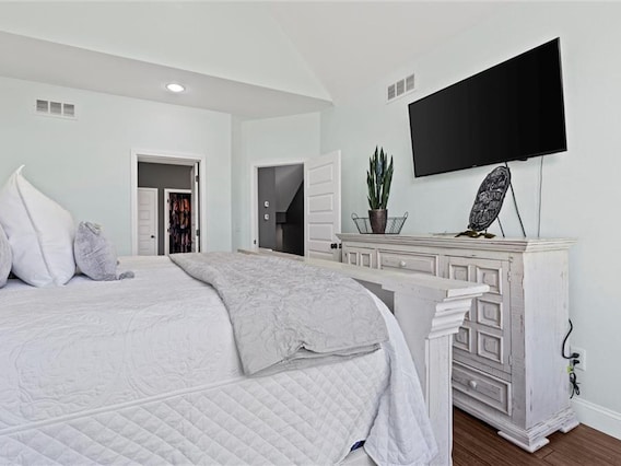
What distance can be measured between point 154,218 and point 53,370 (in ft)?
22.1

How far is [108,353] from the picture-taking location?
0.80 metres

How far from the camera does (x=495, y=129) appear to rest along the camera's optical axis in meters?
2.36

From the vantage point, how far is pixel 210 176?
443 centimetres

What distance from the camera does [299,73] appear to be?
387cm

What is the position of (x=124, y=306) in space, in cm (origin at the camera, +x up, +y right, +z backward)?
(-20, -50, -93)

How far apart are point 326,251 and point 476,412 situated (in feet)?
7.45

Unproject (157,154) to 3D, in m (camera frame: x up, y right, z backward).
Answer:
(0.91, -1.78, -4.05)

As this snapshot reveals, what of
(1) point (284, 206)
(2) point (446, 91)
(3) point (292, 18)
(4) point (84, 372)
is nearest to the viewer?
(4) point (84, 372)

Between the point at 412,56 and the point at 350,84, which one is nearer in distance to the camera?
the point at 412,56

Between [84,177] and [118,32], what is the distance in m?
1.55

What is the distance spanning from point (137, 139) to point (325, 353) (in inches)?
151

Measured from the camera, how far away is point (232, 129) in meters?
4.58

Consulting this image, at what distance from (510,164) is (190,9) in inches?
121

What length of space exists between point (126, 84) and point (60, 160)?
1.04 m

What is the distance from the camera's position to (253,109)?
4323mm

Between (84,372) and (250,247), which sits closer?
(84,372)

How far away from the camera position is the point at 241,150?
474cm

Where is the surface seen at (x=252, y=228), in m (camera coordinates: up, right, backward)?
(0.07, -0.79, -4.73)

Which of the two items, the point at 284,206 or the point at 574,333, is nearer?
the point at 574,333

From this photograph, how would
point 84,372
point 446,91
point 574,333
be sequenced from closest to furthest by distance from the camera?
point 84,372 < point 574,333 < point 446,91

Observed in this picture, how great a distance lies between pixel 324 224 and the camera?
4.02m

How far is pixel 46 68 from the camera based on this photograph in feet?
10.3
